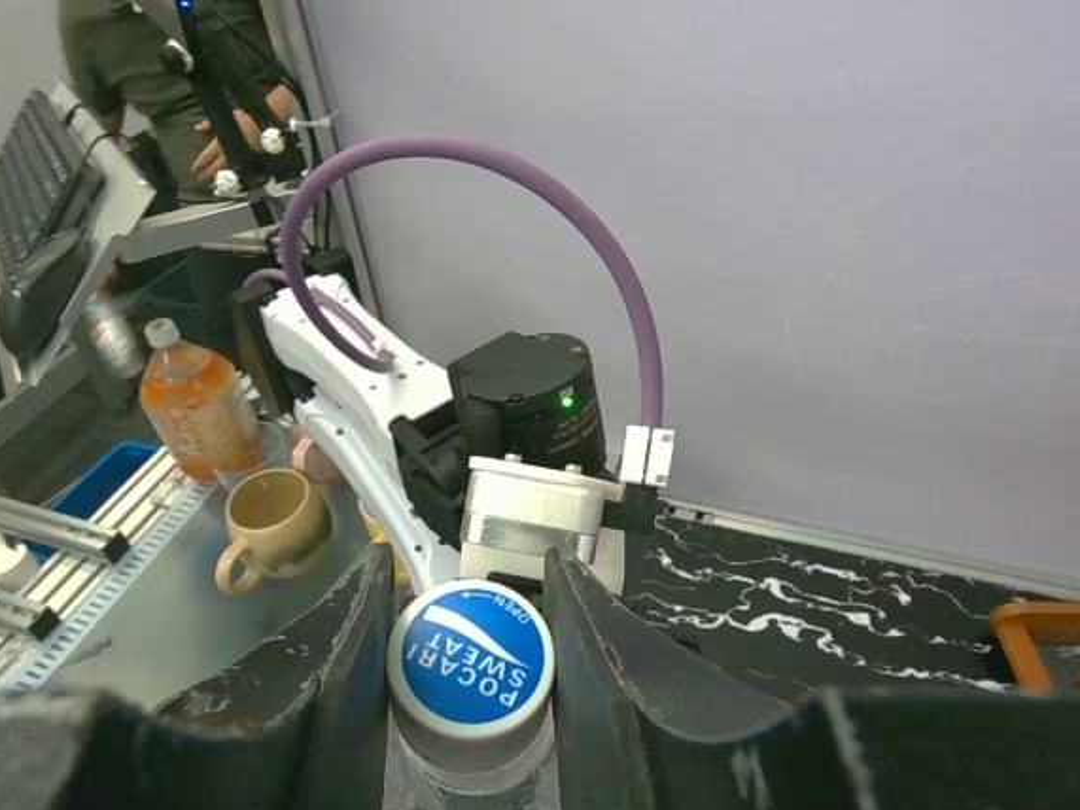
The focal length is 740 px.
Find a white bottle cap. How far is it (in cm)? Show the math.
Position in the image: (471, 651)
Edge pixels: (470, 580), (470, 773)
Size in pixels = 773 - 580 = 193 px
Real size: about 3.1 cm
Distance = focal length * real size / size in pixels = 740 * 3.1 / 193 = 11.9 cm
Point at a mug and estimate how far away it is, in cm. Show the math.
Position in the image: (278, 519)
Edge pixels: (251, 476), (282, 577)
Size in pixels = sqrt((282 - 251)^2 + (577 - 476)^2) = 106 px
Real size: about 10.9 cm
Distance = focal length * real size / size in pixels = 740 * 10.9 / 106 = 76.1 cm
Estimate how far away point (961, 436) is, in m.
0.648
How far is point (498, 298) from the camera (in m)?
0.757
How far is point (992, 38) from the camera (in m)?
0.464
